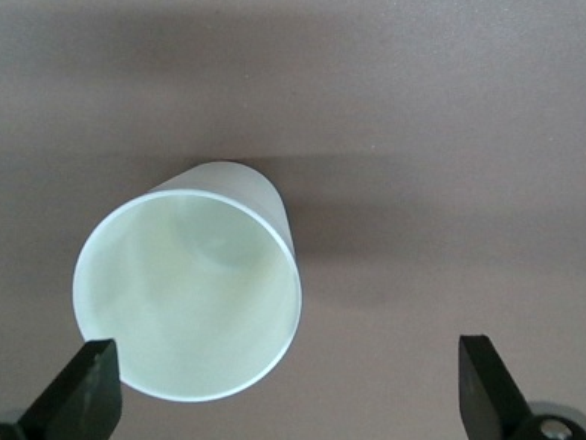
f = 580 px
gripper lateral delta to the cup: Left: 5.1cm
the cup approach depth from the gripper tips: 9.2cm
